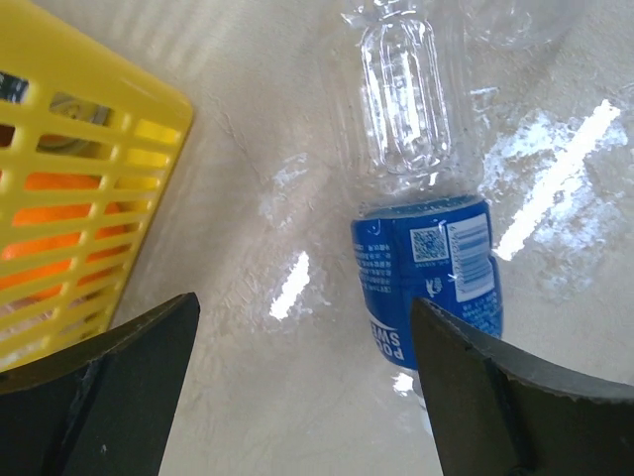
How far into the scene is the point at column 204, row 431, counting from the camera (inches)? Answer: 10.6in
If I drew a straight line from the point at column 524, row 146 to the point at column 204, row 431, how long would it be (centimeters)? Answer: 27.1cm
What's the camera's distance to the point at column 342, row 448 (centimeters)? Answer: 24.8cm
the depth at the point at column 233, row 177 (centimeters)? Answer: 23.4cm
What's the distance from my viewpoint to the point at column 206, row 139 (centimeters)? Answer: 23.4cm
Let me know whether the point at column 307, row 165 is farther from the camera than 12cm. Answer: yes
